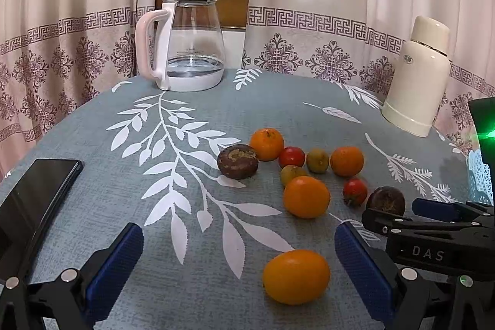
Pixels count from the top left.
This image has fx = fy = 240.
Query: Determine whether the dark brown fruit at (238,162) is narrower than 20 millimetres.
[A] No
[B] Yes
Result: [A] No
